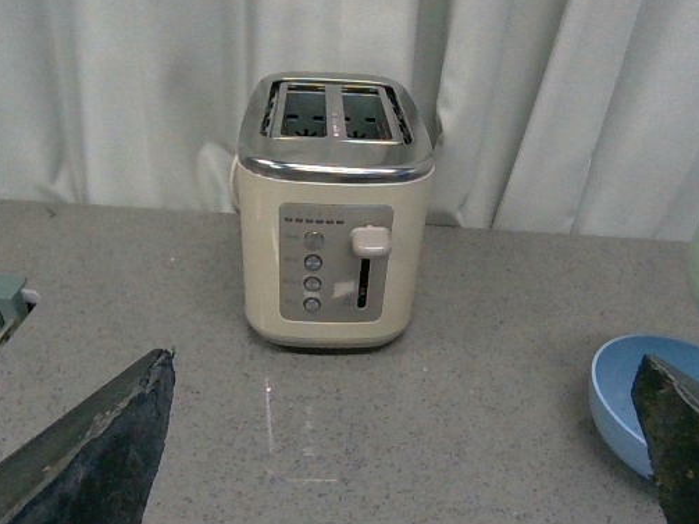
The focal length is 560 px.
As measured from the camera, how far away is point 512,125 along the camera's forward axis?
25.50 inches

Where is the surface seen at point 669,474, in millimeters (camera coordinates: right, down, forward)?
(51, 34, 87)

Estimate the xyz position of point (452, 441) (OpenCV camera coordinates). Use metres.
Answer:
(0.079, 0.137, 0.423)

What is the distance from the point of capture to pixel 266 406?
0.440 metres

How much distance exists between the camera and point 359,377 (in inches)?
18.67

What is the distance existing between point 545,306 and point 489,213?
169 millimetres

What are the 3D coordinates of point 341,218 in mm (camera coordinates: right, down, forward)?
(-6, -32, 408)

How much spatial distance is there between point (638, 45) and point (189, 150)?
51.8 centimetres

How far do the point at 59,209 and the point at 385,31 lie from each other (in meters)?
0.454

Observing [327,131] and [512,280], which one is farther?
[512,280]

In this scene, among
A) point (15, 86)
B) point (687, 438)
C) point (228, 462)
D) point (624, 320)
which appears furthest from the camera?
point (15, 86)

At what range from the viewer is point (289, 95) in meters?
0.539

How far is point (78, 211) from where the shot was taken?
693 mm

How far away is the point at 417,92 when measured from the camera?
24.67 inches

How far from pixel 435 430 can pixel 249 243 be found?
20.6cm

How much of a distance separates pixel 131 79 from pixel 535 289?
508 mm

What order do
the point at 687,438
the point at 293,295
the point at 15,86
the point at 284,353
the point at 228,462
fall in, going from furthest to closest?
the point at 15,86, the point at 284,353, the point at 293,295, the point at 228,462, the point at 687,438

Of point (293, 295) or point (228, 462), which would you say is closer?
point (228, 462)

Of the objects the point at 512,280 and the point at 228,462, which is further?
the point at 512,280

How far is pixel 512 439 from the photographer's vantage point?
16.86 inches

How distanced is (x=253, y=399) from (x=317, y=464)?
8.1 centimetres

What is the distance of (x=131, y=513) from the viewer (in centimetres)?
8.4

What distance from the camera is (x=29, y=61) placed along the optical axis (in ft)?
2.015
